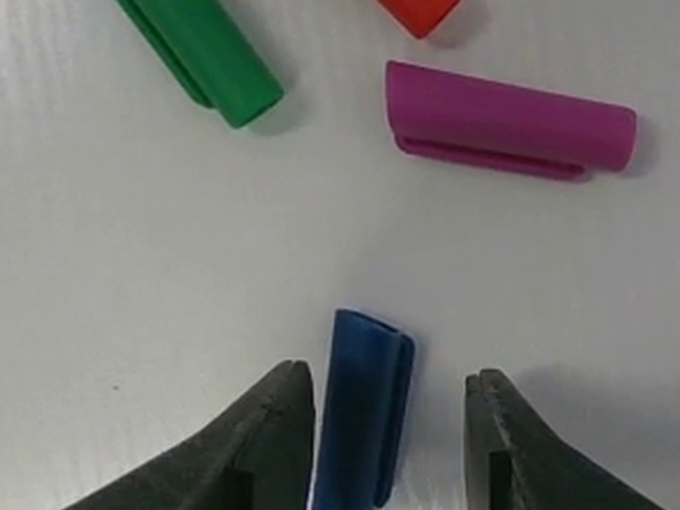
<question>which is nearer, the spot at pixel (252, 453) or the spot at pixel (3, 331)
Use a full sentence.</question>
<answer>Of the spot at pixel (252, 453) and the spot at pixel (3, 331), the shallower in depth is the spot at pixel (252, 453).</answer>
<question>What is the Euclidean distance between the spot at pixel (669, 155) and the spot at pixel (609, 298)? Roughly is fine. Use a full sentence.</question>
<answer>The distance of the spot at pixel (669, 155) from the spot at pixel (609, 298) is about 27 mm.</answer>
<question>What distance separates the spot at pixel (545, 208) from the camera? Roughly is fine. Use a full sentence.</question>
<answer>The distance between the camera and the spot at pixel (545, 208) comes out to 156 mm.</answer>
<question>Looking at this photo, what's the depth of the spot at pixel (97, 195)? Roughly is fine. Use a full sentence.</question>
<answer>The spot at pixel (97, 195) lies at roughly 163 mm from the camera.</answer>
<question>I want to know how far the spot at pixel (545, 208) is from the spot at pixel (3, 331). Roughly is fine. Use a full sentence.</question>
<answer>Going straight from the spot at pixel (545, 208) to the spot at pixel (3, 331) covers 99 mm.</answer>
